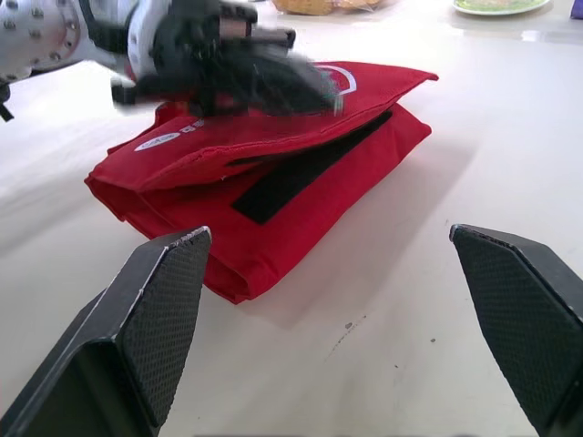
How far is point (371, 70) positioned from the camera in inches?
9.31

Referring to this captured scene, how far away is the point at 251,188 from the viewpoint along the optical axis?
8.08 inches

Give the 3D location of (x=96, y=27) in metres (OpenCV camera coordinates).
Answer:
(-0.123, -0.119, 0.218)

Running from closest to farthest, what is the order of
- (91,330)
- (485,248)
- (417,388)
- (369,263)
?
(91,330), (485,248), (417,388), (369,263)

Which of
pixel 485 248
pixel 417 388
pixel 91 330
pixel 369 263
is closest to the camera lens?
pixel 91 330

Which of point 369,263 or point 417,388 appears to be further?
point 369,263

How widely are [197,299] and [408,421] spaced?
9.8 centimetres

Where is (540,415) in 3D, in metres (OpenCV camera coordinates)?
(0.047, 0.037, 0.066)

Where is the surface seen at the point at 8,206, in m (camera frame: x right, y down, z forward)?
(-0.244, -0.011, 0.300)

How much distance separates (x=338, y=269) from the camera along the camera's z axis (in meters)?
0.19

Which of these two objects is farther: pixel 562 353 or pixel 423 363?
pixel 423 363

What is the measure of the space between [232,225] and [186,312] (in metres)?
0.11

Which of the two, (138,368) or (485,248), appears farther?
(485,248)

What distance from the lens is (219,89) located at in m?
0.20

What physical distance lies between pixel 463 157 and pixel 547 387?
21.0 cm

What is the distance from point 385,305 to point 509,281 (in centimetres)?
9.9

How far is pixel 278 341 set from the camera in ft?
0.55

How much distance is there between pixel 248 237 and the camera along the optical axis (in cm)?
18.3

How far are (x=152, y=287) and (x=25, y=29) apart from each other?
25.4 cm

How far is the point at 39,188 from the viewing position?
313mm

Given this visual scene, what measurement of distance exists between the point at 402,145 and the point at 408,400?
156 mm

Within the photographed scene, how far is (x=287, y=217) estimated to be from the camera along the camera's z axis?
19.1 centimetres

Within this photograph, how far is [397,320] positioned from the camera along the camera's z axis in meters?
0.16
